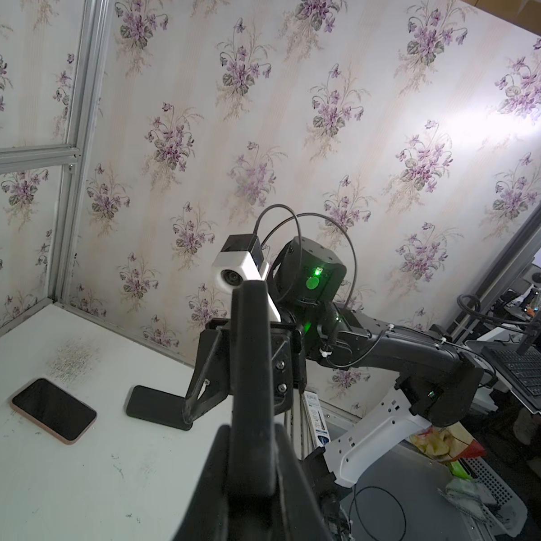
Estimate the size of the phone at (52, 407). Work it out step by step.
Actual size ≈ 15.3 cm
Endpoints: (23, 388), (86, 430)
Size in pixels = sqrt((86 - 23)^2 + (430 - 388)^2) = 76 px
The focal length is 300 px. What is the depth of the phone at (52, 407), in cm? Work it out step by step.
Depth = focal length * actual size / size in pixels = 300 * 15.3 / 76 = 60.4 cm
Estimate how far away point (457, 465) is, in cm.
90.4
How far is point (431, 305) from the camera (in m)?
0.786
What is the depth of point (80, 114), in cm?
70.6
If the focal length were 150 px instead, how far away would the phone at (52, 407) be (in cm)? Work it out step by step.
Depth = focal length * actual size / size in pixels = 150 * 15.3 / 76 = 30.2 cm
